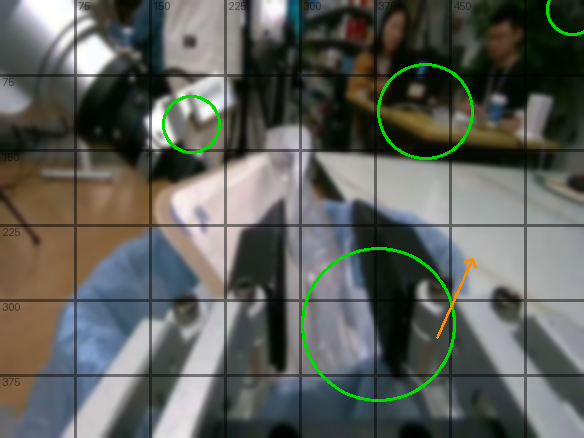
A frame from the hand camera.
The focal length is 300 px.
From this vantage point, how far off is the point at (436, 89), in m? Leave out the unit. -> 1.74
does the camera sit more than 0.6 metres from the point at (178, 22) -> yes
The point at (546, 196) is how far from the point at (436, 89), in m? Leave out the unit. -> 1.23
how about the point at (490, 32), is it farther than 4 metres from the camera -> no
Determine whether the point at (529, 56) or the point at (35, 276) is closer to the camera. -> point at (35, 276)
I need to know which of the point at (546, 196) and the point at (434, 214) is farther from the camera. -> point at (546, 196)
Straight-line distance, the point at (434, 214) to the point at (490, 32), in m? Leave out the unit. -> 1.98
